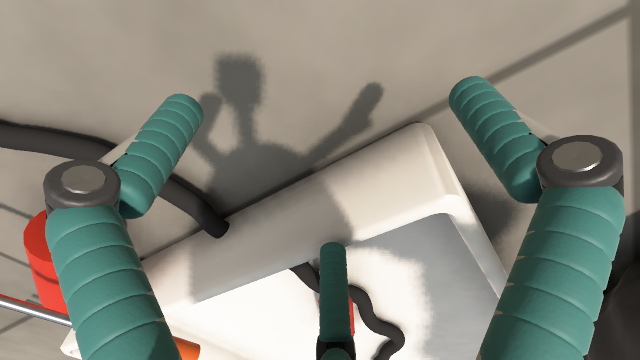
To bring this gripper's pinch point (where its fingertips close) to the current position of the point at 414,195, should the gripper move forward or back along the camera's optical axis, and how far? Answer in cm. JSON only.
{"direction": "forward", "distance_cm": 2.9}

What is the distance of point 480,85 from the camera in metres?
0.097

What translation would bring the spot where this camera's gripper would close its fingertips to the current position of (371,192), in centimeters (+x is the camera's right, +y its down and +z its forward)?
(2.6, 1.4, 4.9)

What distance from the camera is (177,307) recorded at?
0.225m

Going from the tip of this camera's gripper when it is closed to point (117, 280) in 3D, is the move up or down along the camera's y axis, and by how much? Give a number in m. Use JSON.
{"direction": "down", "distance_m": 0.026}

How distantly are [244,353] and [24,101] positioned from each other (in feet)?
1.329

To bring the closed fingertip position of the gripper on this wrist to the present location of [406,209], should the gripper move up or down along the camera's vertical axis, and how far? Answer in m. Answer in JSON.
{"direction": "down", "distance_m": 0.021}

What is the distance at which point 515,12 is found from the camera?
6.19 inches

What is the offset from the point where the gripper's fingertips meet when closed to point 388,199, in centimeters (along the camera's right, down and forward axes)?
(3.4, 1.7, 3.7)

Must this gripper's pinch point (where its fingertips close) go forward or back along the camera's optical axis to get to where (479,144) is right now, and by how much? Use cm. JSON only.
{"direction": "back", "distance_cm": 4.3}

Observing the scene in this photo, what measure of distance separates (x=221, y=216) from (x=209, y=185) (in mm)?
36

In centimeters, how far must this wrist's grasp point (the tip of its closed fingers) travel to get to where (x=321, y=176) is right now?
8.9

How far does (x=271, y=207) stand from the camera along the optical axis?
231 mm

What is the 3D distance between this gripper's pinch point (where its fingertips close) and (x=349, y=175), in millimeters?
73

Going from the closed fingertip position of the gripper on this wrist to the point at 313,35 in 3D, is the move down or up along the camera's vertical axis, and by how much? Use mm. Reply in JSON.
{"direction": "up", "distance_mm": 71}

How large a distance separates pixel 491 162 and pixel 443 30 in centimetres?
11.2

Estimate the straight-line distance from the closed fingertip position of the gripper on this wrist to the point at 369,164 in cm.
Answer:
7.2

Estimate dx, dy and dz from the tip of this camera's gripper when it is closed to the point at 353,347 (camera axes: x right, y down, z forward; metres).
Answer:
(0.011, 0.077, 0.001)

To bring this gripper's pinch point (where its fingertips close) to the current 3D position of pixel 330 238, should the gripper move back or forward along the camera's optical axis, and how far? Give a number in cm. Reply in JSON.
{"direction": "forward", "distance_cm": 4.4}

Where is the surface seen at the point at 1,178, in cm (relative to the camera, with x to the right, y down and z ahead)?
(-24.7, -0.1, 24.1)
